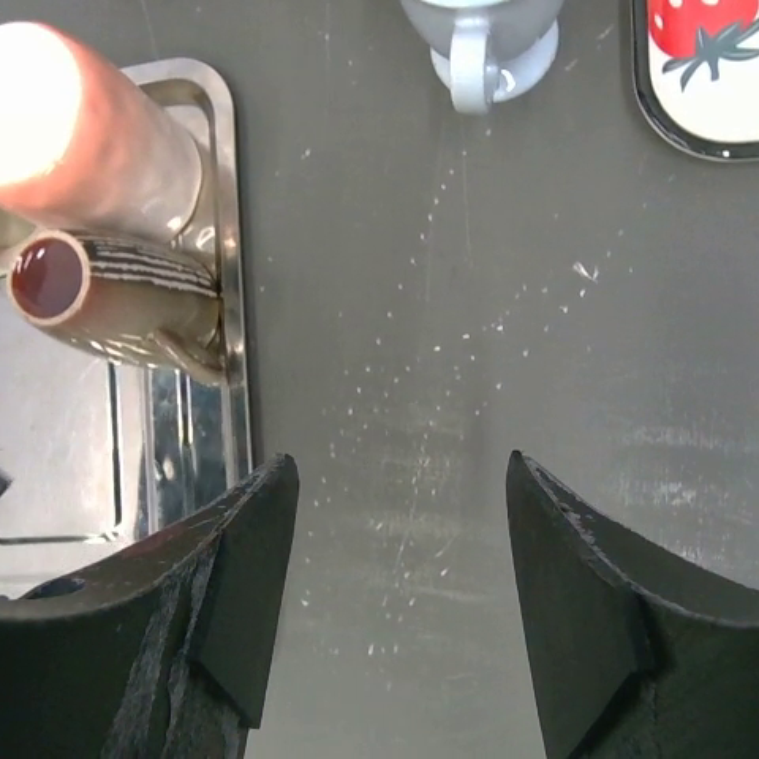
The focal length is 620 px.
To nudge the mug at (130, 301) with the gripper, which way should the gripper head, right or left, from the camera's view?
left
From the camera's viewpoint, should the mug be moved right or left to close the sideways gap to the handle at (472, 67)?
right
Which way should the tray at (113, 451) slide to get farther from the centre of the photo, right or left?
left
